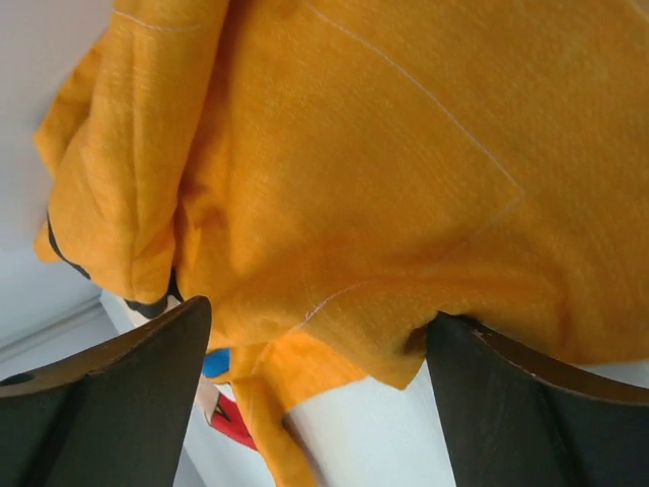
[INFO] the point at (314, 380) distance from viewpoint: 0.223 meters
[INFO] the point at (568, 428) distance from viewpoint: 0.062 meters
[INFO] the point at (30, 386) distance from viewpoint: 0.066 meters
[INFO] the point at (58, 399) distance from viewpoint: 0.063 meters
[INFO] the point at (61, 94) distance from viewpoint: 0.182 meters
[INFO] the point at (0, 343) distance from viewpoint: 0.596 meters
